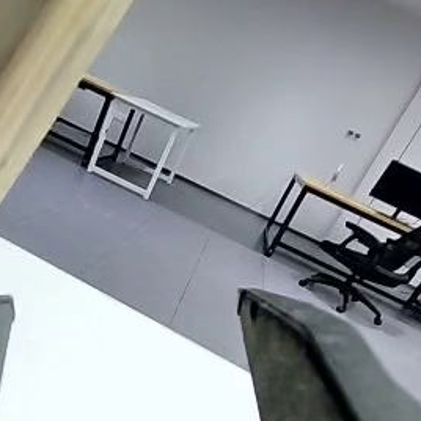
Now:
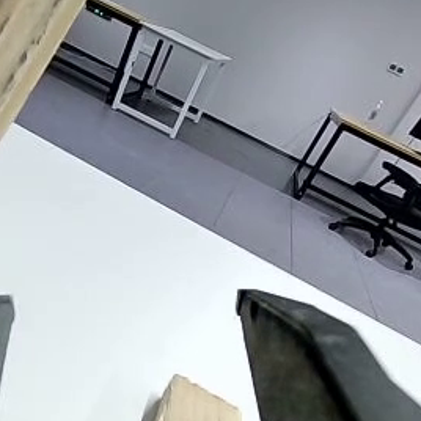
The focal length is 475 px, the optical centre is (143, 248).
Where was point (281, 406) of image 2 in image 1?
on the gripper
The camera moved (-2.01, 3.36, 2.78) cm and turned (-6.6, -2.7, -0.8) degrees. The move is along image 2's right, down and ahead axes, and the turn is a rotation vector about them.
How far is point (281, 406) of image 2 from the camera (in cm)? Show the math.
In image 1: it moves with the camera, so can't triangulate
Depth by eye ≈ 7.8 cm
